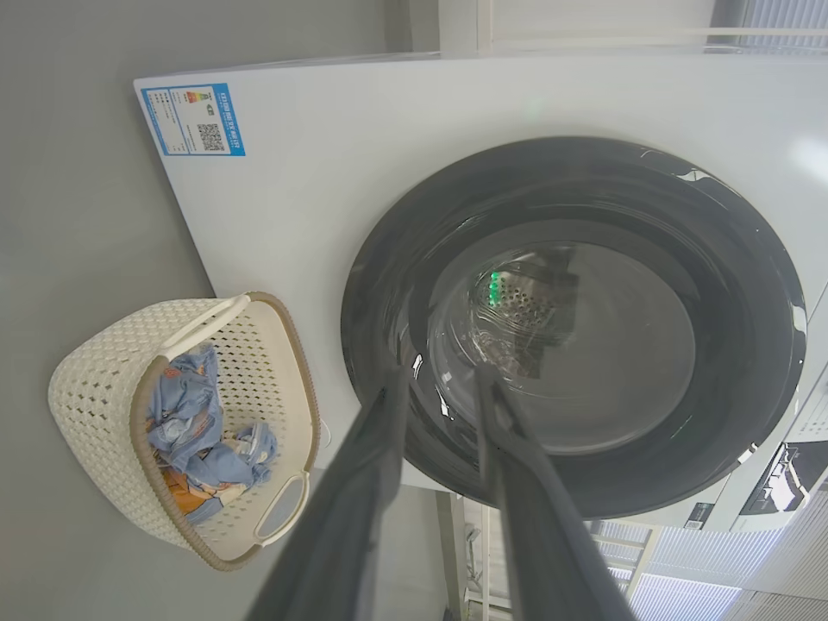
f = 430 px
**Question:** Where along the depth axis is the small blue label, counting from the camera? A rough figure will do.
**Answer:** 16 inches.

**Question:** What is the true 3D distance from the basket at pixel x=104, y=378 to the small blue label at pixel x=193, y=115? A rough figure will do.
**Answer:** 10 inches.

